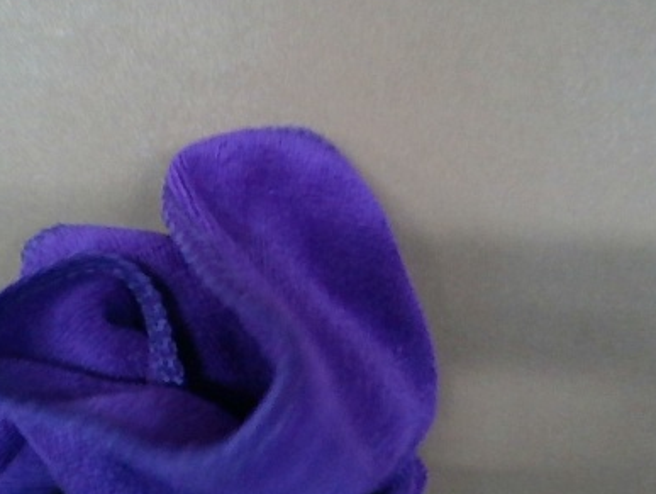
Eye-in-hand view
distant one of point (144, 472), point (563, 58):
Point (563, 58)
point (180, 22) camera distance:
154 mm
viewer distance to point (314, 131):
158 mm
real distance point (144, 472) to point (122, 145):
79 mm
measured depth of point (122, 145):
157 mm
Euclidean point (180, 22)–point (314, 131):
41 mm
